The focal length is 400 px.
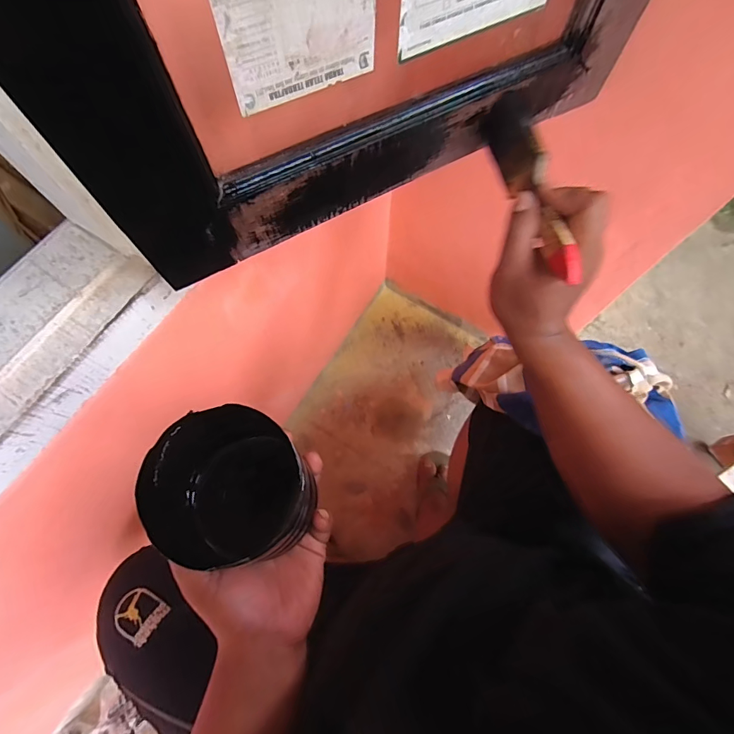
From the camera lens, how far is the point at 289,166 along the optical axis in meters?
0.290

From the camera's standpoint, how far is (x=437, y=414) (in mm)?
881

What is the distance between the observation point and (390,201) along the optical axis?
0.725m

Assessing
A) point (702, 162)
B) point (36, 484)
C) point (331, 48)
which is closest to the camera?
point (331, 48)

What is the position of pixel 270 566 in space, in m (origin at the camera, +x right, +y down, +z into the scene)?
(-0.074, 0.152, 0.305)

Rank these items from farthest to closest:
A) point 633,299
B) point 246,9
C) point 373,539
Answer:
point 633,299 → point 373,539 → point 246,9

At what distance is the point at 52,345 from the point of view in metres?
0.315

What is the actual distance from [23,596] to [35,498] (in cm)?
14.4

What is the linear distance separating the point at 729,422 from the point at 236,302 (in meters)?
1.095

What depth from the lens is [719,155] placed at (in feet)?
1.319

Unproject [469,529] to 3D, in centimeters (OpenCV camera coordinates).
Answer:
(10.3, 16.3, 40.0)

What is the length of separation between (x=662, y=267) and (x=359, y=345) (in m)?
0.837

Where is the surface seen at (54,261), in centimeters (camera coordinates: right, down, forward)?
(-25.8, -8.7, 33.0)

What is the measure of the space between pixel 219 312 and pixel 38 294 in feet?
0.517

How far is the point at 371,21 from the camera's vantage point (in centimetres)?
24.1

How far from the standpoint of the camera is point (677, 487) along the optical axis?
0.304 m

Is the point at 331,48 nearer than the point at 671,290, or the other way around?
the point at 331,48

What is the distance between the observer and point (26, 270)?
32.6 cm

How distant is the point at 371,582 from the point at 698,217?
0.534 meters

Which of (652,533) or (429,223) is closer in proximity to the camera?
(652,533)

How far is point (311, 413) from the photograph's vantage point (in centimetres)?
88.3

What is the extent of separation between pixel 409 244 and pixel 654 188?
0.429 m

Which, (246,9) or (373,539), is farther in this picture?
(373,539)
